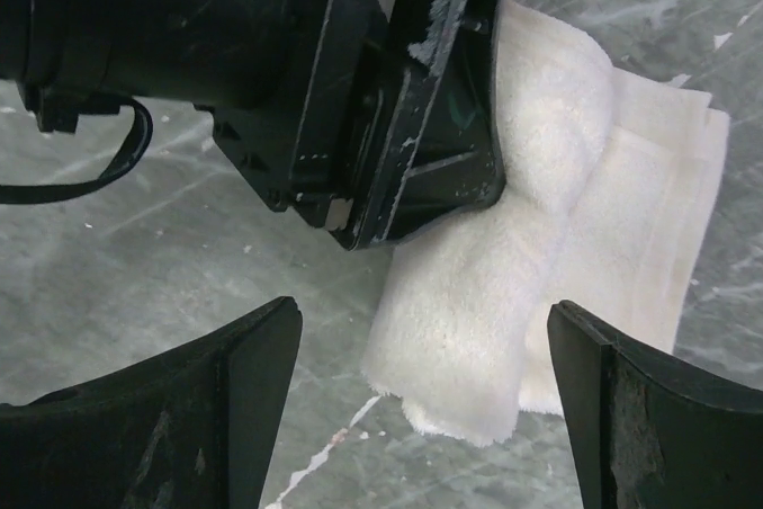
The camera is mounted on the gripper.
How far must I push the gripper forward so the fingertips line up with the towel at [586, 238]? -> Still 69 millimeters.
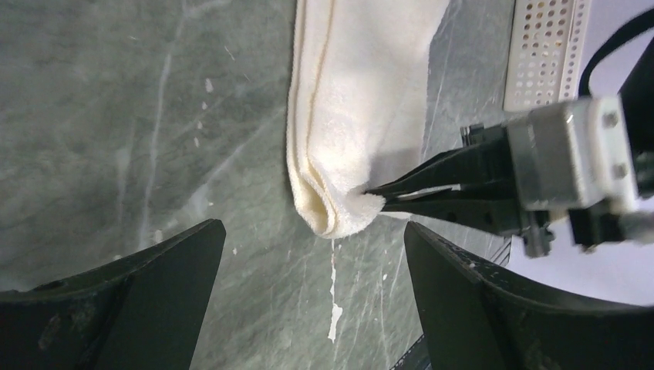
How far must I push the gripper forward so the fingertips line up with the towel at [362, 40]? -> Still 159 millimeters.
